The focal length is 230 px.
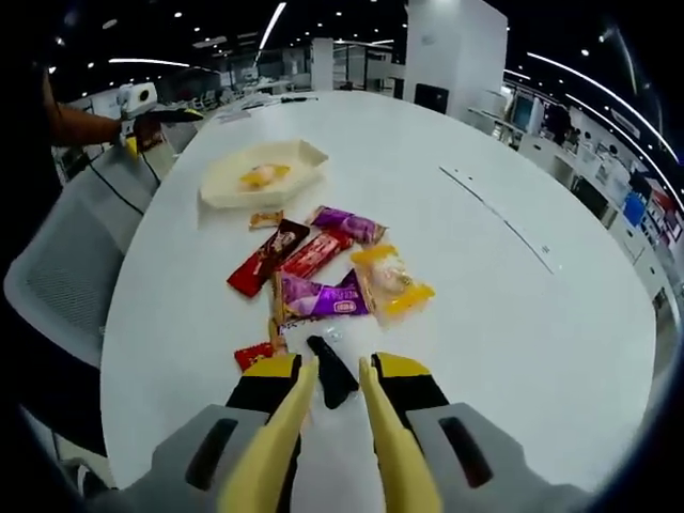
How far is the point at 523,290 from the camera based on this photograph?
19.6 cm

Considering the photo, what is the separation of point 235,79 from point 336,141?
6.81 meters

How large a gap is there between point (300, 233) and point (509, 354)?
0.791ft

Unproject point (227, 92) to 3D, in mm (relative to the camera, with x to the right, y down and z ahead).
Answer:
(-3186, -4723, 4558)

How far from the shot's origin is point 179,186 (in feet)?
1.17

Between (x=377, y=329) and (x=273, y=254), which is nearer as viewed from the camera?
(x=377, y=329)

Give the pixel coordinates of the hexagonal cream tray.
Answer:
(230, 190)

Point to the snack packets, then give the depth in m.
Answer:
(320,297), 0.170 m

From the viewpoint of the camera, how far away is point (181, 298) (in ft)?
0.62

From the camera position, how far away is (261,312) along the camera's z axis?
18.3 cm

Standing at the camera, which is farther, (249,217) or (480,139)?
(480,139)

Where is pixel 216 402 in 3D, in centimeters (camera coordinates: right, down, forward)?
(-9.2, 10.9, 12.6)

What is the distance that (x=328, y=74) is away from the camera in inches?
188.51

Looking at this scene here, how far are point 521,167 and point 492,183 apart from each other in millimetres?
309

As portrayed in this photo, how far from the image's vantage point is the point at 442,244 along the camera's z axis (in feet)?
0.80

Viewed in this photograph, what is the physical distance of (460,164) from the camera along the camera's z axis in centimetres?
42.7

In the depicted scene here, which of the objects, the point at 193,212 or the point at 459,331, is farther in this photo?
the point at 193,212

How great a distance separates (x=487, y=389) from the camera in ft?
0.43

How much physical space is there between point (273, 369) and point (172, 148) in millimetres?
1562

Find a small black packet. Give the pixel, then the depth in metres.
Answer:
(329,369), 0.141 metres

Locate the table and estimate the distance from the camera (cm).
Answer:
(513,321), 17.1 cm
